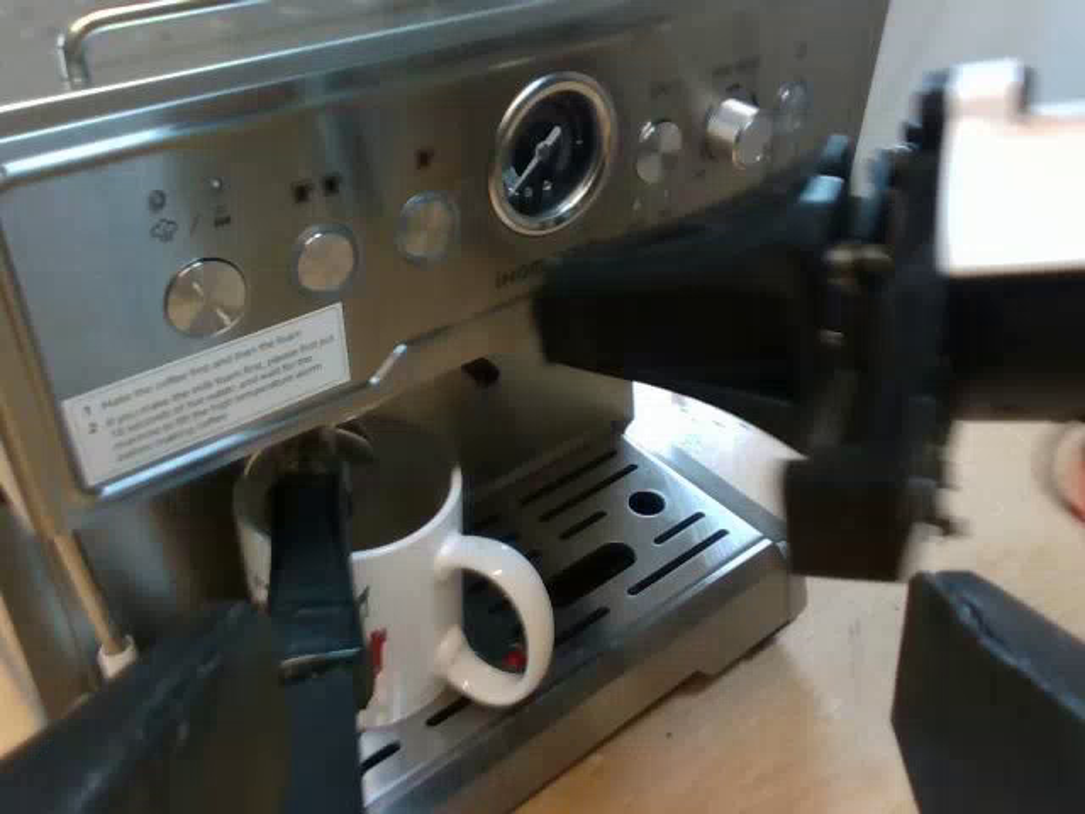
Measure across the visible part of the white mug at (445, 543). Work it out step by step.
Actual span ≈ 9.7 cm
Endpoints: (438, 441), (457, 689)
Apparent span = √((457 − 438)² + (689 − 441)²) = 249 px
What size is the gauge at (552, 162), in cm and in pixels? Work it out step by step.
Actual span ≈ 4.4 cm
Endpoints: (540, 234), (567, 74)
Apparent span = √((567 − 540)² + (234 − 74)²) = 162 px
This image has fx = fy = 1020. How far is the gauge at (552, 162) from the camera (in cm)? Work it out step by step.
Depth = focal length × actual span / apparent span = 1020 × 4.4 / 162 = 27.7 cm
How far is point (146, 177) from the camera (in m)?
0.211
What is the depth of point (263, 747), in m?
0.113
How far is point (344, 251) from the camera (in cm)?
25.2
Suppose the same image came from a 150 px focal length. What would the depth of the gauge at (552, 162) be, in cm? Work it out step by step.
Depth = focal length × actual span / apparent span = 150 × 4.4 / 162 = 4.1 cm
